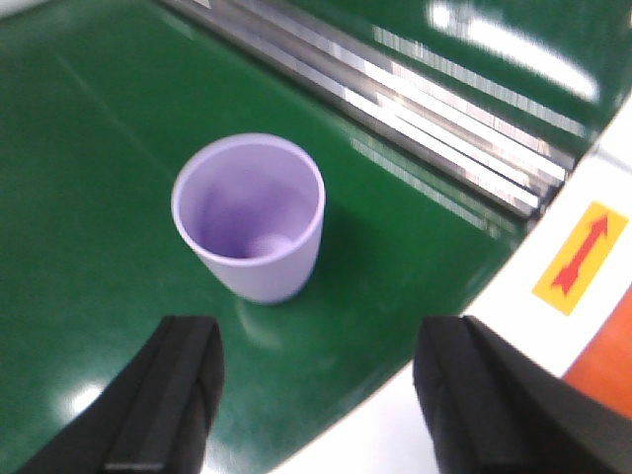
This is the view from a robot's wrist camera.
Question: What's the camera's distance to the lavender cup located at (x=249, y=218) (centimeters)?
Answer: 31.8 centimetres from the camera.

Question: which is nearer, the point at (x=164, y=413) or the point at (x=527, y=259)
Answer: Pretty sure it's the point at (x=164, y=413).

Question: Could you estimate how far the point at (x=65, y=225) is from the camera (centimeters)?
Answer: Around 35.6 centimetres.

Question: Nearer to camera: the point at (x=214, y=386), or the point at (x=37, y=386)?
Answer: That's the point at (x=214, y=386).

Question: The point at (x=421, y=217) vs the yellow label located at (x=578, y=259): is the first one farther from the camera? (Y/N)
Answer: Y

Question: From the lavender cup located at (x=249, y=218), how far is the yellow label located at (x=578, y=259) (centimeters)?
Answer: About 20.1 centimetres, straight-line.

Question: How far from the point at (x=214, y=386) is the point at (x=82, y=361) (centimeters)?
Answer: Looks like 24.4 centimetres.

